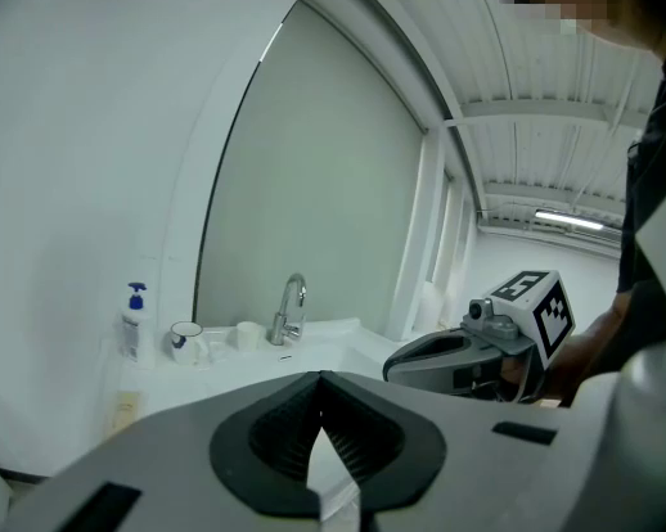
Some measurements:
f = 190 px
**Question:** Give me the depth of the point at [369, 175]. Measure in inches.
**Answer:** 46.5 in.

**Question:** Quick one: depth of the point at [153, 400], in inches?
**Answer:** 9.2 in.

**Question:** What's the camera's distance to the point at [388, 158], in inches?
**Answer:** 51.7 in.

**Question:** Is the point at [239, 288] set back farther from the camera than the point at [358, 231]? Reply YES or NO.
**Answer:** NO.

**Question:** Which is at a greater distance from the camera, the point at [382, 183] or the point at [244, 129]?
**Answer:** The point at [382, 183].

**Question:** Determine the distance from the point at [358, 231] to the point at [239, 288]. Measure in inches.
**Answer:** 30.2 in.

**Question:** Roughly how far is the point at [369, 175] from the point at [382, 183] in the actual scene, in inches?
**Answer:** 6.3 in.

